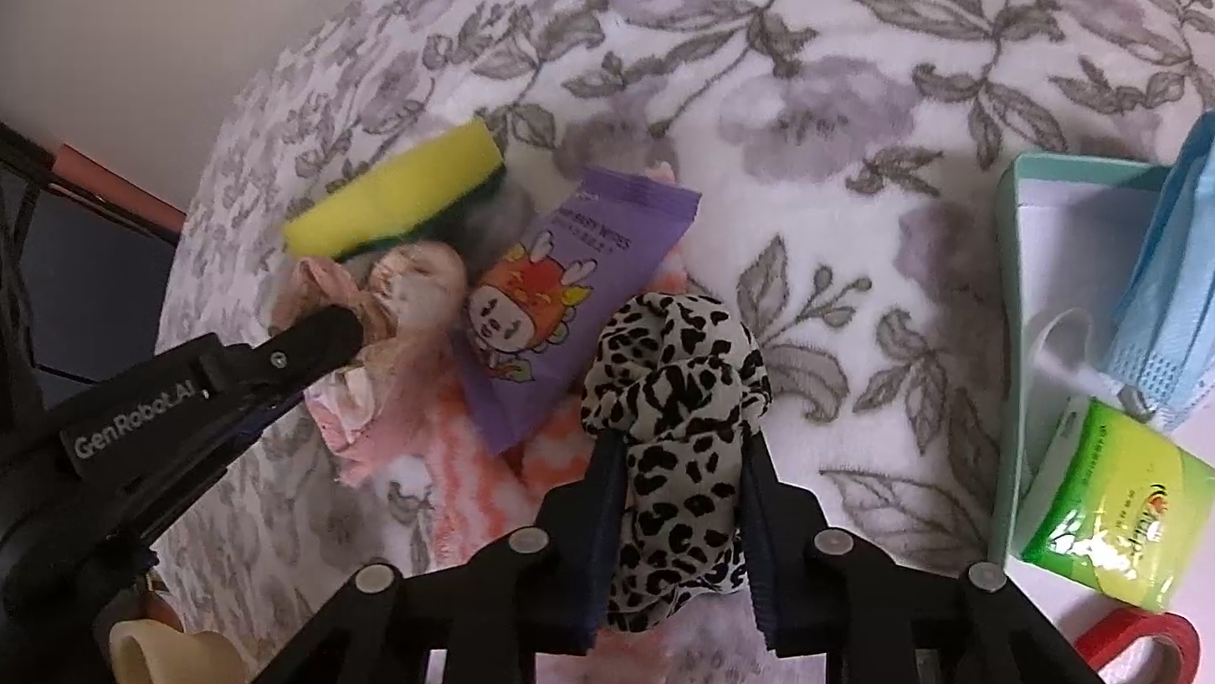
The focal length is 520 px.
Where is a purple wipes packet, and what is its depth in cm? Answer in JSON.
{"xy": [536, 313], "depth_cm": 15.7}
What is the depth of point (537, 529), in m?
0.080
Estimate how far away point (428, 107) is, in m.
0.267
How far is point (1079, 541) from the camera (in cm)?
9.0
